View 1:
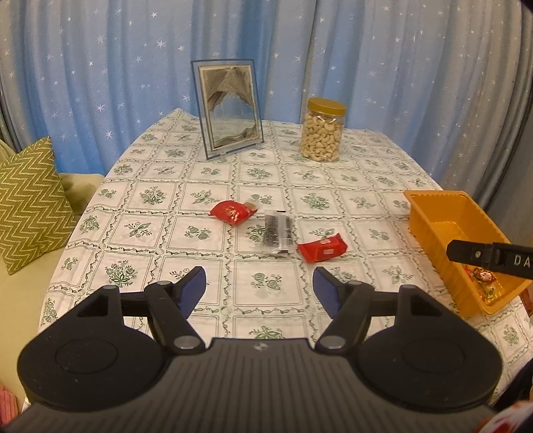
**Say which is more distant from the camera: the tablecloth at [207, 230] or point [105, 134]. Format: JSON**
{"value": "point [105, 134]"}

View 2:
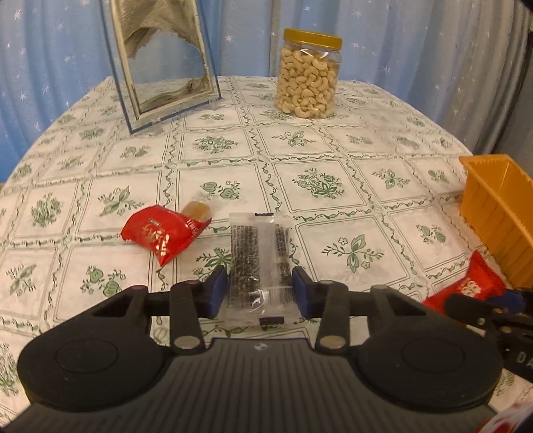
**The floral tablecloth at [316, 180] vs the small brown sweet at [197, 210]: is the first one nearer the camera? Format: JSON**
{"value": false}

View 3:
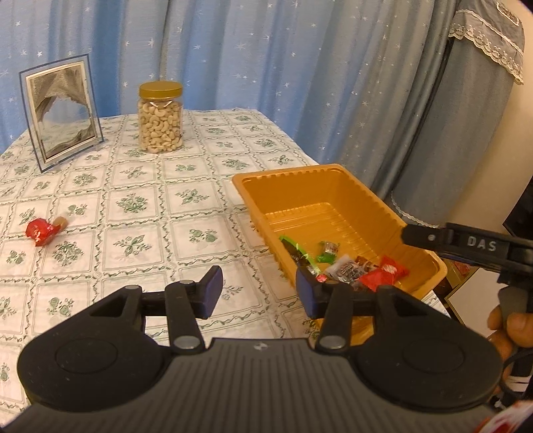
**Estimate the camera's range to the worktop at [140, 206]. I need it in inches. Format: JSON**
{"value_in": 14.0}

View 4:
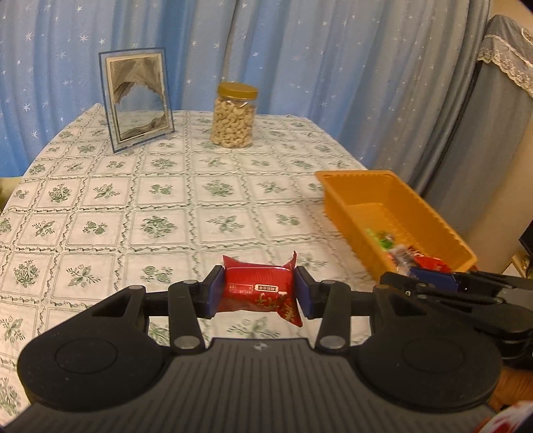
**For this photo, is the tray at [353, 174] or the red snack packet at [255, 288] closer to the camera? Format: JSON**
{"value": "red snack packet"}

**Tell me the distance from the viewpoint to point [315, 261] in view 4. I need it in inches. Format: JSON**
{"value_in": 13.3}

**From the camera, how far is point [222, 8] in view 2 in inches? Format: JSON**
{"value_in": 16.8}

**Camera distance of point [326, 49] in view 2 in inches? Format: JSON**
{"value_in": 11.8}

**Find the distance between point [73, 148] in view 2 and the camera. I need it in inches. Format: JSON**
{"value_in": 11.0}

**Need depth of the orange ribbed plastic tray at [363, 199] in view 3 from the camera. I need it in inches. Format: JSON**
{"value_in": 15.0}

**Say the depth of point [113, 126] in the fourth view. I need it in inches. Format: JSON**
{"value_in": 16.6}

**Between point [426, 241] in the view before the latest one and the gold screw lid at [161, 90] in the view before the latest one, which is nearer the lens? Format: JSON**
{"value": "point [426, 241] in the view before the latest one"}

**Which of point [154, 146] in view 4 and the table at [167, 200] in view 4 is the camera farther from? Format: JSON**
{"value": "point [154, 146] in view 4"}

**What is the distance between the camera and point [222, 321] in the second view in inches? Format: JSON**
{"value_in": 5.6}

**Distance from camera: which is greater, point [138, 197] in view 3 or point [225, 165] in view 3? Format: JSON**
{"value": "point [225, 165] in view 3"}

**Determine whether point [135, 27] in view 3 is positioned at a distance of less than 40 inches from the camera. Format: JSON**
{"value": true}

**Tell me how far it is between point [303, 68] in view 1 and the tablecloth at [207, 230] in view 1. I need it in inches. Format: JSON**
{"value_in": 24.4}

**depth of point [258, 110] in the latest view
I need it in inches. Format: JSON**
{"value_in": 33.8}

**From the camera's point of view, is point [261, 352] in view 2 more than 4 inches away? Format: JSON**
{"value": false}

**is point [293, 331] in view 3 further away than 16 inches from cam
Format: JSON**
{"value": false}

